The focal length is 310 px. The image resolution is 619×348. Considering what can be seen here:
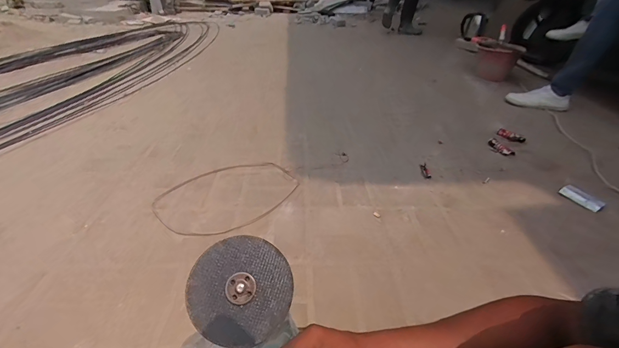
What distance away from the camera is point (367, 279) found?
30.59 inches

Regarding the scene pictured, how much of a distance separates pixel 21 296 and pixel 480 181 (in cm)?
135.6

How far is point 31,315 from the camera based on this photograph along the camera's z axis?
683mm

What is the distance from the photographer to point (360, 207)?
978mm

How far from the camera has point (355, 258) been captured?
817mm

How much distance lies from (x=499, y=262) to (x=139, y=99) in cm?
177.2

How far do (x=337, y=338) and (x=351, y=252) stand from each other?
0.52 metres

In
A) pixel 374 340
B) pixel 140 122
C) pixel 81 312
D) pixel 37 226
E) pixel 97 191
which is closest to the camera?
pixel 374 340

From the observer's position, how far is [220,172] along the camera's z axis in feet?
3.74

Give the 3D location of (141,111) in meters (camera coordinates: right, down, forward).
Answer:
(-0.845, -0.313, 1.540)

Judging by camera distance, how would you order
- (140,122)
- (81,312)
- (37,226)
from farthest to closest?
1. (140,122)
2. (37,226)
3. (81,312)

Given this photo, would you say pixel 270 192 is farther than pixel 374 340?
Yes

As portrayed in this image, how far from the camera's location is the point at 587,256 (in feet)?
2.66

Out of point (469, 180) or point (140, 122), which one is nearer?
point (469, 180)

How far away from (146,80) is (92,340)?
1.90m

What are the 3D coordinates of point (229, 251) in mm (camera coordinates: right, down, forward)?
(-81, 78, 310)

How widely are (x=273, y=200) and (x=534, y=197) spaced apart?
86.0cm

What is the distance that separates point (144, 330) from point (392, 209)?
73.0 centimetres

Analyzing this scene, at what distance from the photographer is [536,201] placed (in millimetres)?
999

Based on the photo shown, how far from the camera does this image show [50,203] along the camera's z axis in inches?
39.89

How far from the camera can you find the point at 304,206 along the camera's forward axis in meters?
0.99

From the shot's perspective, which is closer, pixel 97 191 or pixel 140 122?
pixel 97 191

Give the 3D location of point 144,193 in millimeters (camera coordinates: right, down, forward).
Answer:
(-557, 66, 1035)
